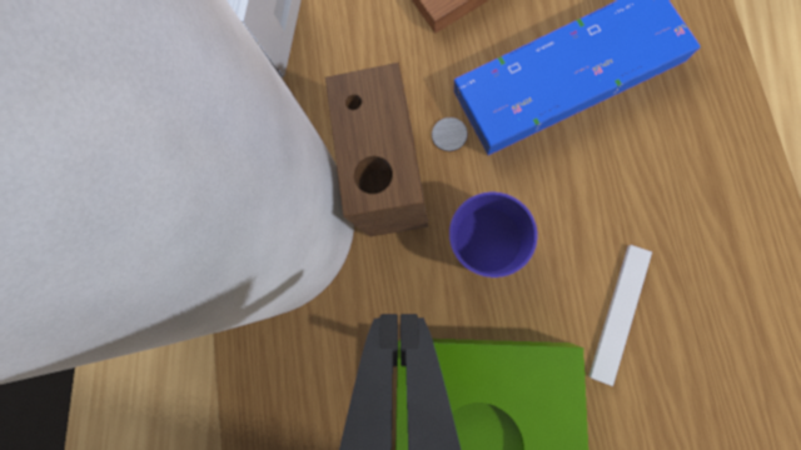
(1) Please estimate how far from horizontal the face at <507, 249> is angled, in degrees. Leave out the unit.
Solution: 0
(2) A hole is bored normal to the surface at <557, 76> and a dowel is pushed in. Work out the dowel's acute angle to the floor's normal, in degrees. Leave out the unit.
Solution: 0
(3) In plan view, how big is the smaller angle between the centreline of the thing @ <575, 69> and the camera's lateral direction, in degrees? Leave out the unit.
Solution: 25
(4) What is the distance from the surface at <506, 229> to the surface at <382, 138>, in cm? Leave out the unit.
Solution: 10.1
